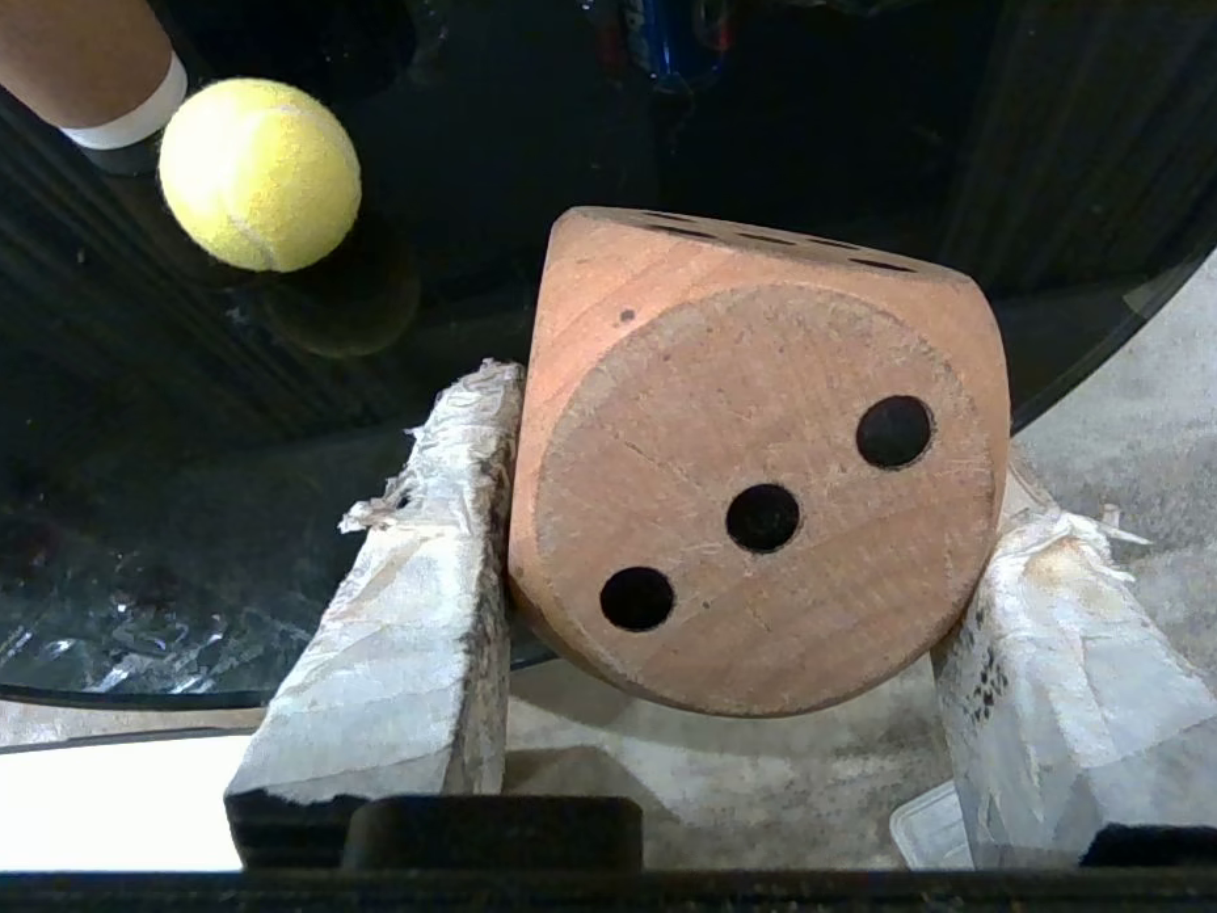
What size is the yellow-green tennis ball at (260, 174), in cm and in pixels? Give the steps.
Actual size ≈ 6.5 cm
Opposite edges: (158, 167), (360, 182)
Apparent size = √((360 − 158)² + (182 − 167)²) = 203 px
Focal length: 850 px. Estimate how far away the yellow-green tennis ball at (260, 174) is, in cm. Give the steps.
Distance = focal length × actual size ÷ apparent size = 850 × 6.5 ÷ 203 = 27.2 cm
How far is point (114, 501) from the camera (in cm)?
29.3
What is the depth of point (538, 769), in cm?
64.4
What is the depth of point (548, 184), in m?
0.326
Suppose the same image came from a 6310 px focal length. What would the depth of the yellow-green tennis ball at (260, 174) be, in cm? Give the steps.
Distance = focal length × actual size ÷ apparent size = 6310 × 6.5 ÷ 203 = 202.0 cm
